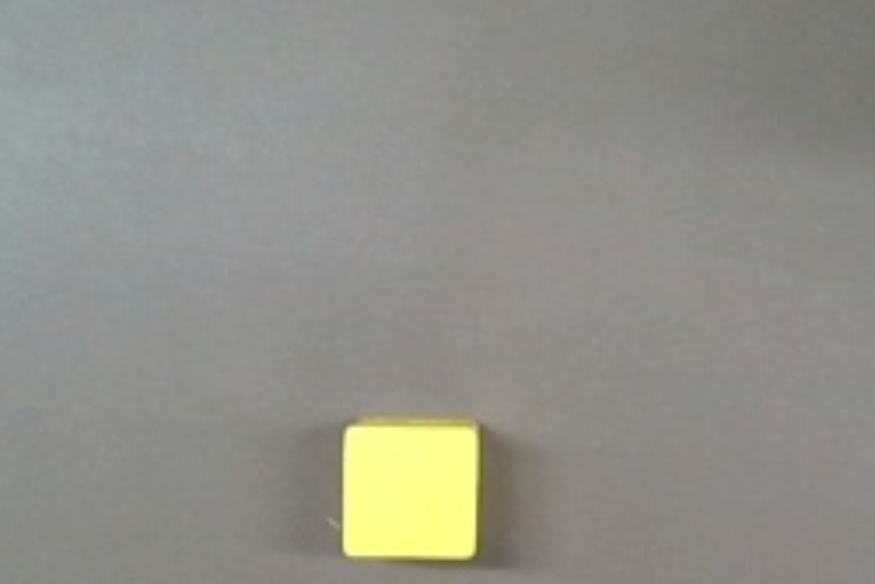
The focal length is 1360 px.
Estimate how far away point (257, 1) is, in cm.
53.1
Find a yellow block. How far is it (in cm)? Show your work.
Location: (411, 470)
Edges: (411, 421), (411, 557)
Size in pixels = 557 - 421 = 136 px
Actual size ~ 5.0 cm
Depth = focal length * actual size / size in pixels = 1360 * 5.0 / 136 = 50.0 cm
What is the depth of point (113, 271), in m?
0.543
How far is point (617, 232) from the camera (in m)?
0.541
